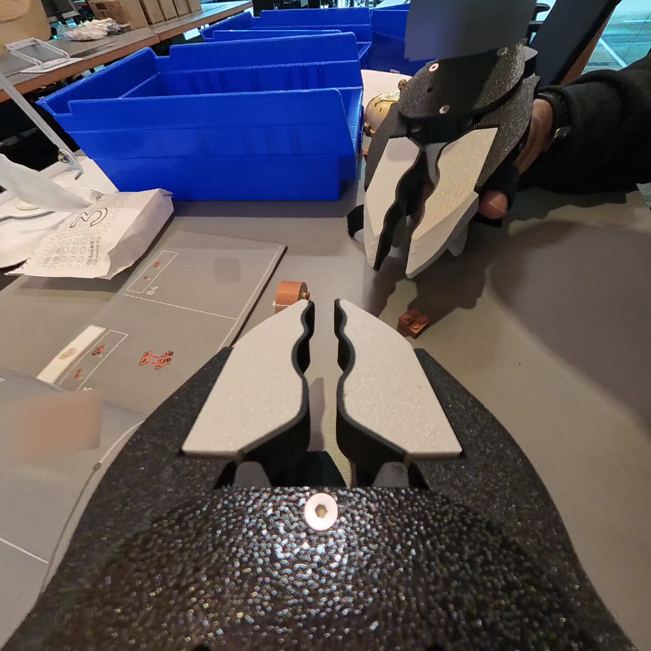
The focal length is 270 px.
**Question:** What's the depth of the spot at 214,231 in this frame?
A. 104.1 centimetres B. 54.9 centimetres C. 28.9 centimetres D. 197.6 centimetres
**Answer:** C

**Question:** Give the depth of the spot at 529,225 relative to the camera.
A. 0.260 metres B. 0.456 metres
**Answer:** A

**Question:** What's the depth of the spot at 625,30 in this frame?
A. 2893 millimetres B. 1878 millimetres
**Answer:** A

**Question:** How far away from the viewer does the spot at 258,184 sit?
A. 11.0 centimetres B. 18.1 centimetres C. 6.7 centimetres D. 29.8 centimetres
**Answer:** D

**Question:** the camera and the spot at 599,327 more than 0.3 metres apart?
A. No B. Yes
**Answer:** A

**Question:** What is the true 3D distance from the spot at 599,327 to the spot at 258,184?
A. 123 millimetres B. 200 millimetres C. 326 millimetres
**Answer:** C

